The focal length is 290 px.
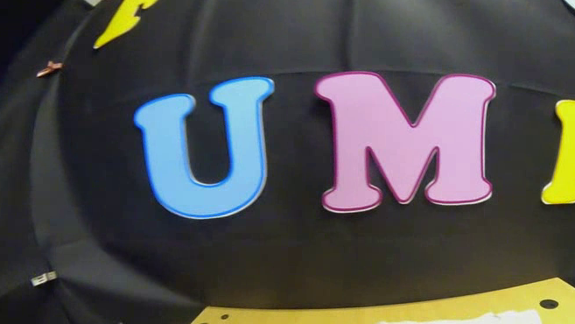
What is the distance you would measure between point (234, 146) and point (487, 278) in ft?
2.253

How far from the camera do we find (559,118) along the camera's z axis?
395 mm

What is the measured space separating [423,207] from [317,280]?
0.310 metres

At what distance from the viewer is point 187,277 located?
2.213 ft

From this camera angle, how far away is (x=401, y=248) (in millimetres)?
527

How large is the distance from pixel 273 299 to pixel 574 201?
83.1 centimetres

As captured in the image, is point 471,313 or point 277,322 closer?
point 471,313

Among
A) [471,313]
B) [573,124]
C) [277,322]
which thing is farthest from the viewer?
[277,322]

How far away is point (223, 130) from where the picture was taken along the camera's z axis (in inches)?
22.30

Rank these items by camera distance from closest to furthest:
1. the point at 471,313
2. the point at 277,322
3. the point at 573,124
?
the point at 573,124, the point at 471,313, the point at 277,322

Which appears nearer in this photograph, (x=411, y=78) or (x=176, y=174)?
(x=411, y=78)

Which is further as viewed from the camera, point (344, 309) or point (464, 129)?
point (344, 309)

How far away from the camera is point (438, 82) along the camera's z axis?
465 mm

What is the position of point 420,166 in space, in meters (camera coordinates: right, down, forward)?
(0.248, 0.005, 0.487)

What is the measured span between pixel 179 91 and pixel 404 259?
65.5 centimetres

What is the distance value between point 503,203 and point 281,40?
0.608 metres

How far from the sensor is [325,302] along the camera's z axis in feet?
1.993

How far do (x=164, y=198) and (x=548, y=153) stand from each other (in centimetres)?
86.6

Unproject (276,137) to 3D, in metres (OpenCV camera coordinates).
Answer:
(-0.022, -0.053, 0.546)

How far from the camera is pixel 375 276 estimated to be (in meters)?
0.557

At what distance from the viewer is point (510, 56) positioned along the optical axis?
416 mm

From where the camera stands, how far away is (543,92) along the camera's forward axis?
15.61 inches

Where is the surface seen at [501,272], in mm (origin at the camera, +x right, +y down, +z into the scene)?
(512, 298, 484)
